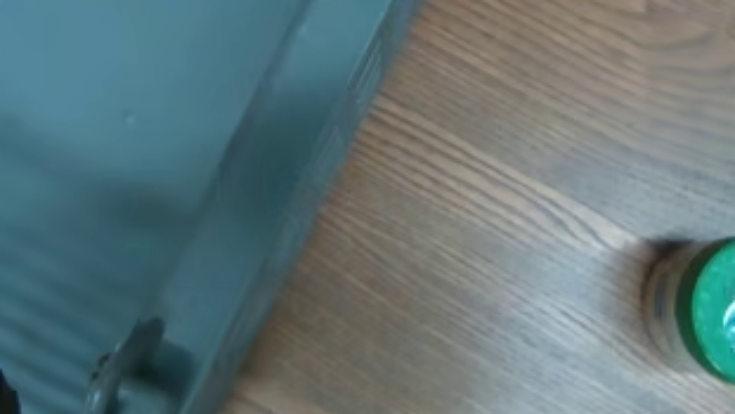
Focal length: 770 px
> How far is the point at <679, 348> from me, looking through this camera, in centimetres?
It's 37.1 centimetres away.
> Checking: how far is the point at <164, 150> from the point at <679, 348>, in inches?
Straight line: 11.3 inches.
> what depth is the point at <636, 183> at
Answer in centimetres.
Roughly 41.1 centimetres.
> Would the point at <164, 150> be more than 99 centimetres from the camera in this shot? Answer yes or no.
no
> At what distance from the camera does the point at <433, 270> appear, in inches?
It's 16.5 inches away.
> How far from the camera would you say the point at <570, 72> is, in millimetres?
It's about 420 millimetres away.
